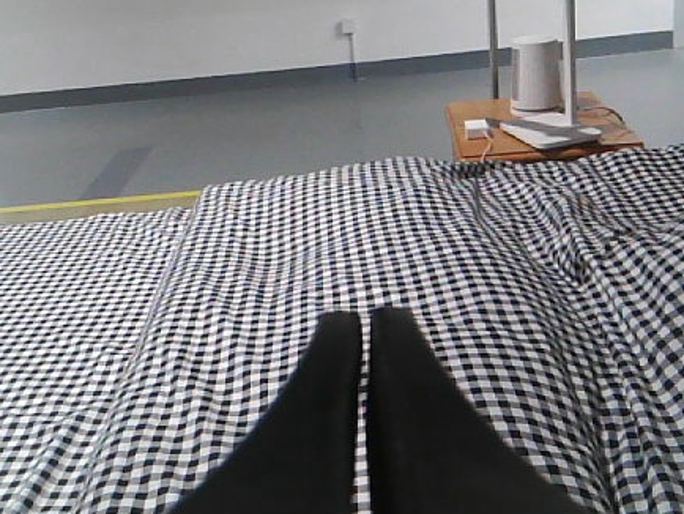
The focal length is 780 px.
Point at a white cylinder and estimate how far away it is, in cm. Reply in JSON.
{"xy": [536, 54], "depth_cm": 190.1}
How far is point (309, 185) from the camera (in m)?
1.389
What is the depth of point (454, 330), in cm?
85.8
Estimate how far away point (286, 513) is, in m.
0.066
